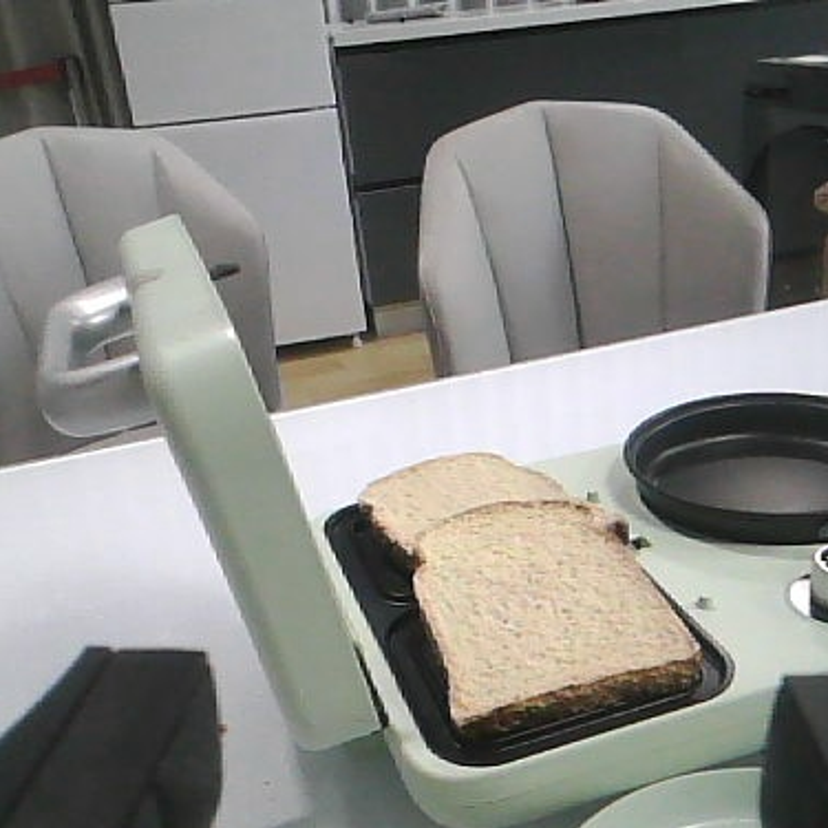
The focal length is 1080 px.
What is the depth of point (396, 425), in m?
0.892
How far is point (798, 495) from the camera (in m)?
0.604
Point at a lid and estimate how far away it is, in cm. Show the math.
Location: (199, 385)
Opposite edges: (197, 504), (286, 466)
Span in the image = √((286 − 197)² + (504 − 466)²) = 97 px
Real span ≈ 3.0 cm
Distance = focal length × real span / span in the image = 1080 × 3.0 / 97 = 33.4 cm
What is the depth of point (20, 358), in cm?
158.7
